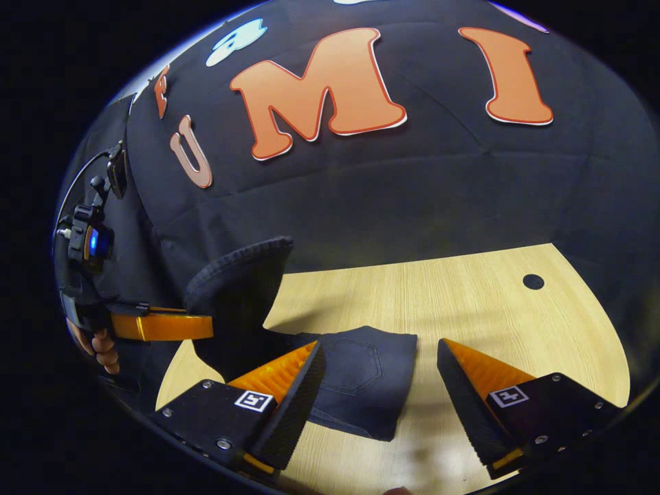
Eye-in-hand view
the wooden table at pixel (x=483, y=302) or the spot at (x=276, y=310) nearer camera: the wooden table at pixel (x=483, y=302)
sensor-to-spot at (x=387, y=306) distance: 49.7 centimeters
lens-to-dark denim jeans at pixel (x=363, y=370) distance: 35.2 centimeters
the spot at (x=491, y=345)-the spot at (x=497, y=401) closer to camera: the spot at (x=497, y=401)
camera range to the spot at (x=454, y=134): 32.9 centimeters
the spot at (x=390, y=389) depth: 29.6 centimeters
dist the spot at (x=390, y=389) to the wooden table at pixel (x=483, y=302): 30.2 centimeters
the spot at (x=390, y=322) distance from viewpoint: 45.0 centimeters
